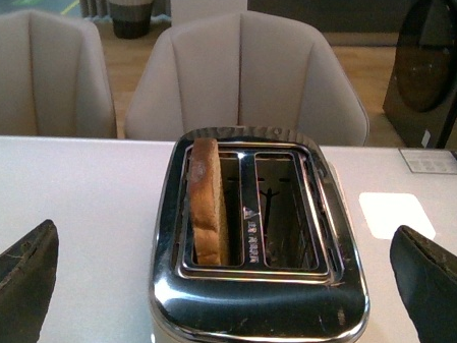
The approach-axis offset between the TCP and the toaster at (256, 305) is 10 centimetres.
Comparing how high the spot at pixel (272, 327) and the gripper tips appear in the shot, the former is lower.
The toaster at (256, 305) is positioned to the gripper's right.
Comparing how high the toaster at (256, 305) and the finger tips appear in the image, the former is lower.
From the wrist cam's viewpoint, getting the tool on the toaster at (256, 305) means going down.
